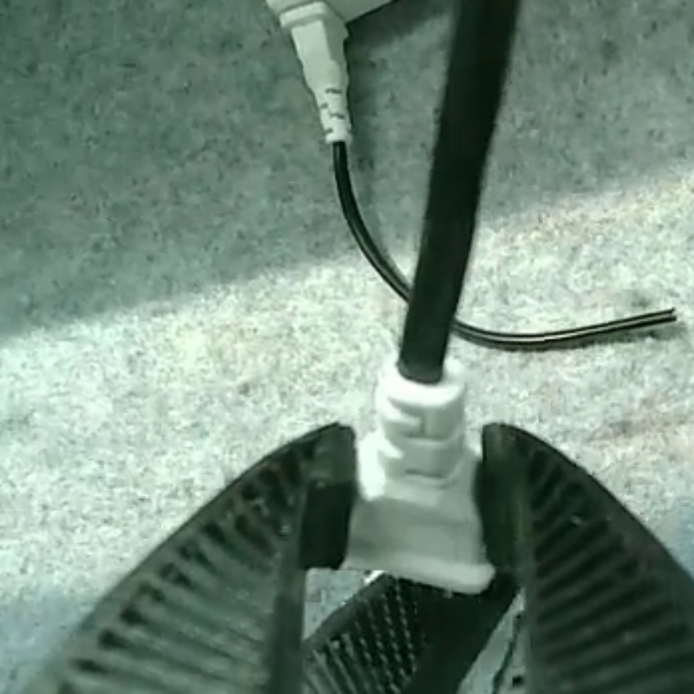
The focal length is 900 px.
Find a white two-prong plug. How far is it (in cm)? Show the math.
Position in the image: (411, 507)
Edge pixels: (357, 462), (475, 477)
Span in the image = √((475 - 357)² + (477 - 462)²) = 119 px
Actual span ≈ 1.5 cm
Distance = focal length × actual span / span in the image = 900 × 1.5 / 119 = 11.3 cm
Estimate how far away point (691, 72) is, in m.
0.248
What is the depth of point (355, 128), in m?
0.268
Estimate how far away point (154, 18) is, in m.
0.286
